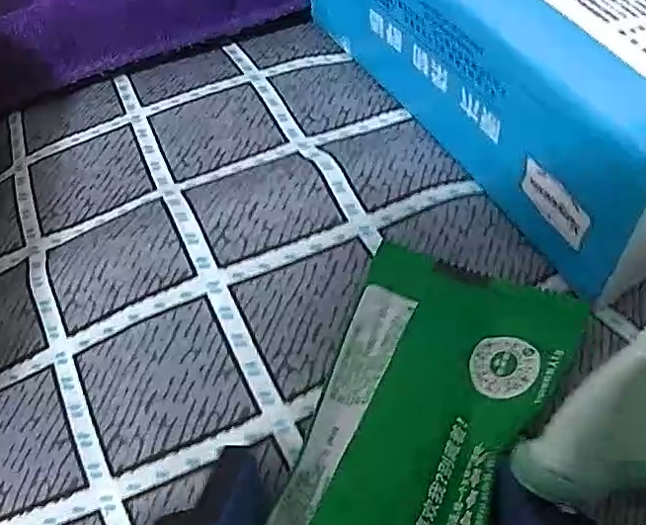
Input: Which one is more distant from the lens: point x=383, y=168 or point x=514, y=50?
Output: Point x=383, y=168.
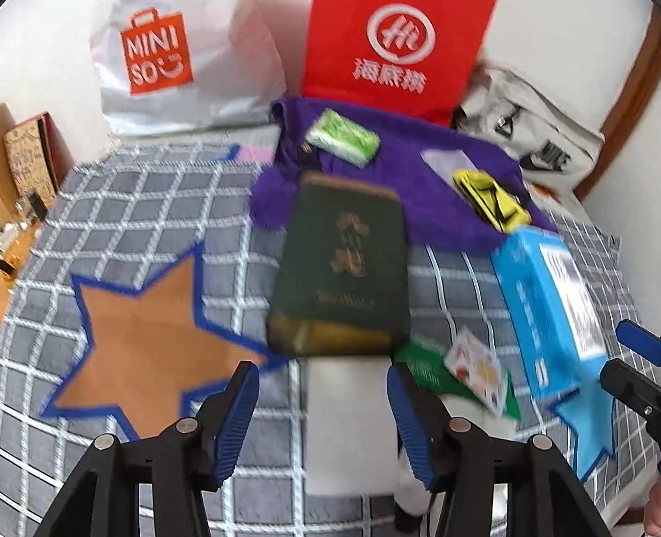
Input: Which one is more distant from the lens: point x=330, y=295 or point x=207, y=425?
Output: Point x=330, y=295.
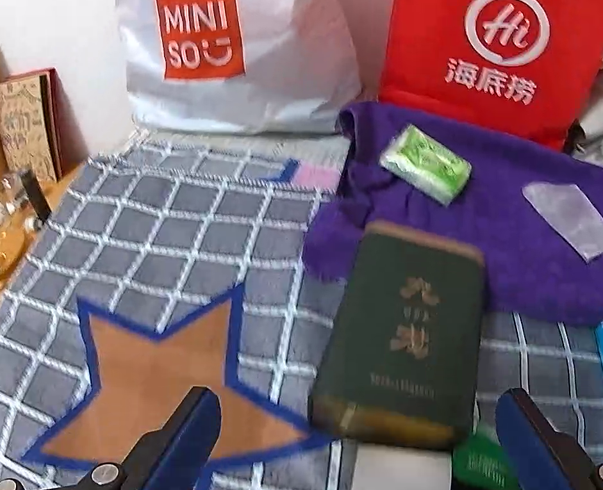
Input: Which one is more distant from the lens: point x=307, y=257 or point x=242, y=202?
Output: Point x=242, y=202.
